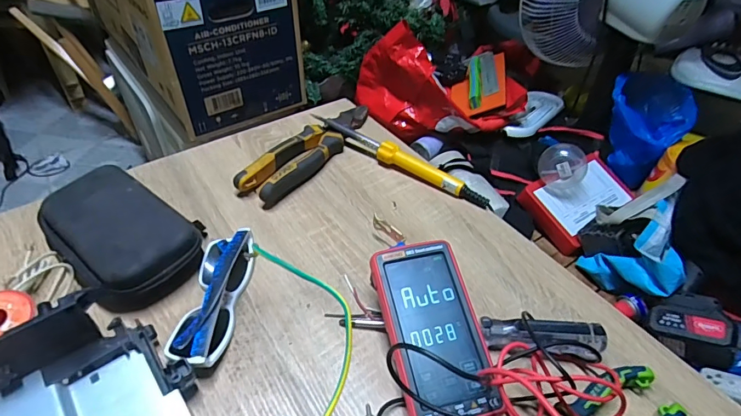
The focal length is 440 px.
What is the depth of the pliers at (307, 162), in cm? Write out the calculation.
Edges: (242, 196), (363, 105)
True span across the line of sight ≈ 20.0 cm
Span in the image = √((363 − 242)² + (196 − 105)²) = 151 px
Depth = focal length × true span / span in the image = 440 × 20.0 / 151 = 58.3 cm
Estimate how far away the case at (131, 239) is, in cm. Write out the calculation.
Edges: (77, 178), (171, 293)
True span across the line of sight ≈ 15.1 cm
Span in the image = √((171 − 77)² + (293 − 178)²) = 149 px
Depth = focal length × true span / span in the image = 440 × 15.1 / 149 = 44.6 cm
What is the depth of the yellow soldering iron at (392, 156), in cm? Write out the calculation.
Edges: (313, 116), (490, 204)
True span across the line of sight ≈ 25.3 cm
Span in the image = √((490 − 313)² + (204 − 116)²) = 198 px
Depth = focal length × true span / span in the image = 440 × 25.3 / 198 = 56.2 cm
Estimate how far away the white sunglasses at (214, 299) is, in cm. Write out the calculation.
Edges: (248, 228), (190, 364)
True span across the line of sight ≈ 13.5 cm
Span in the image = √((248 − 190)² + (364 − 228)²) = 148 px
Depth = focal length × true span / span in the image = 440 × 13.5 / 148 = 40.1 cm
